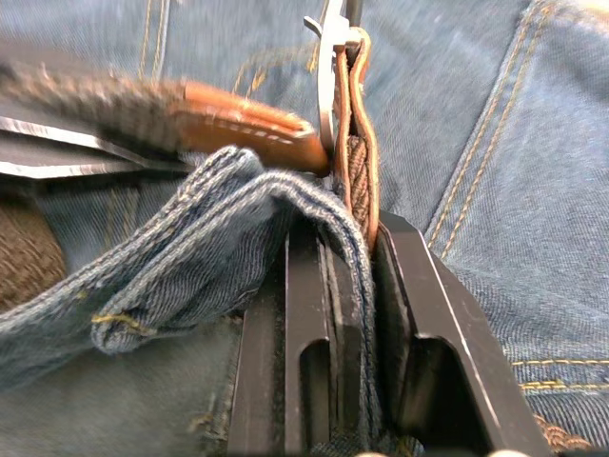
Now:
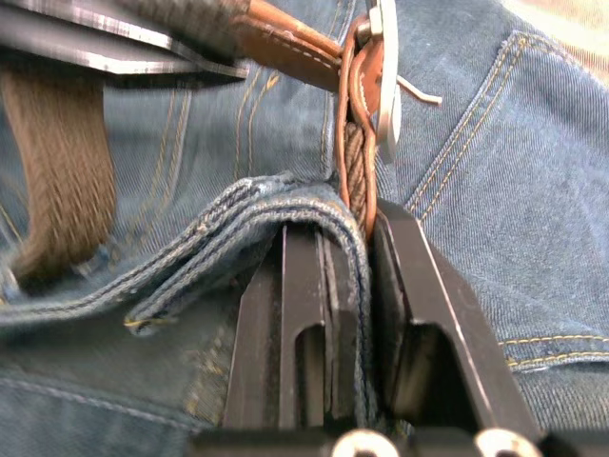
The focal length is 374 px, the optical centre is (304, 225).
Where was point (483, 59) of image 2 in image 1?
[502, 32]
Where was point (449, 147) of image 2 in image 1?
[476, 140]
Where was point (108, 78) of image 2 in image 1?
moved
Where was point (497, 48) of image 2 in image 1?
[516, 18]
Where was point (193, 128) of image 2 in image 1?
hidden
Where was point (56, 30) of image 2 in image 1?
out of view
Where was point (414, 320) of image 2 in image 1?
on the gripper
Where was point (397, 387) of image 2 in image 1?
on the gripper
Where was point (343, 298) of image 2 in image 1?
on the gripper
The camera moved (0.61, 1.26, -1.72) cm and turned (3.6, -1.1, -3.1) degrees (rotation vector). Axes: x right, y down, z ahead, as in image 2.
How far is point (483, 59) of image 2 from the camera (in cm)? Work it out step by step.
Same point in image 1: (502, 32)
Lens distortion: small
With the camera's turn undone = (502, 32) rotated by (-3.6, 1.1, 3.1) degrees = (515, 70)
Shift in x = 515 − 483 = 32 px
Pixels from centre = 515 − 304 = 211 px
Depth = (focal length × move right − pixels from centre × move ahead) / shift = (374 × 0.61 − 211 × (-1.72)) / 32 = (228.14 − (-362.92)) / 32 = 591.06 / 32 = 18.5 cm
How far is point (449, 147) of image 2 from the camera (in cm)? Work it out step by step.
Same point in image 1: (476, 140)
Lens distortion: small
With the camera's turn undone = (476, 140) rotated by (-3.6, 1.1, 3.1) degrees = (486, 173)
Shift in x = 486 − 449 = 37 px
Pixels from centre = 486 − 304 = 182 px
Depth = (focal length × move right − pixels from centre × move ahead) / shift = (374 × 0.61 − 182 × (-1.72)) / 37 = (228.14 − (-313.04)) / 37 = 541.18 / 37 = 14.6 cm
